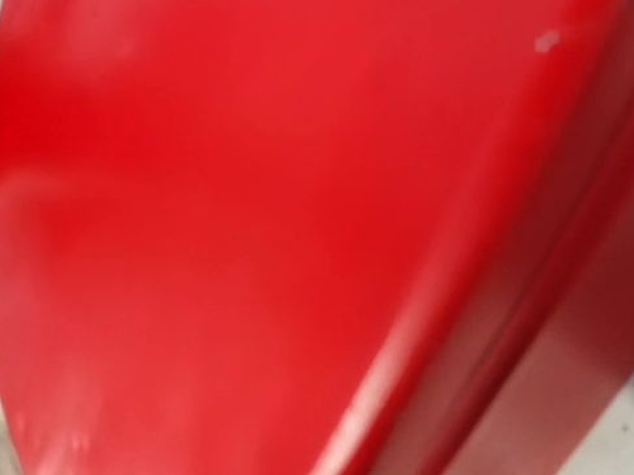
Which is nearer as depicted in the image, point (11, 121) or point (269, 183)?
point (269, 183)

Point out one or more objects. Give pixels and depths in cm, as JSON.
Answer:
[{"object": "red box", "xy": [256, 215], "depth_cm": 8.5}]

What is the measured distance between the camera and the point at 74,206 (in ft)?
0.426

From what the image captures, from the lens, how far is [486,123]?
0.203ft

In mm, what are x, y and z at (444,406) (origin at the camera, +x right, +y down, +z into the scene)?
(15, 19, 75)

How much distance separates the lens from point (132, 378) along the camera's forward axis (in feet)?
0.350

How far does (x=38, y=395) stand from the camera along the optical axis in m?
0.138

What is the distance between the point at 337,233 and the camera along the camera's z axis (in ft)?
0.246

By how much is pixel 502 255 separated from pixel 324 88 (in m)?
0.029

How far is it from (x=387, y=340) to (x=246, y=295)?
2.4 centimetres

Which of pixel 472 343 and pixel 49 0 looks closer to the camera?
pixel 472 343

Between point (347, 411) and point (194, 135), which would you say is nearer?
point (347, 411)

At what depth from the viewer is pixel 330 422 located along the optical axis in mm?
74

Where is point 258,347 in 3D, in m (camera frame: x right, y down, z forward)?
(-0.007, 0.014, 0.083)

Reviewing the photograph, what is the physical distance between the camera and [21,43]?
167 millimetres

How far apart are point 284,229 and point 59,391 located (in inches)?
2.99

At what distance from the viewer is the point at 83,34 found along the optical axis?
0.134 meters
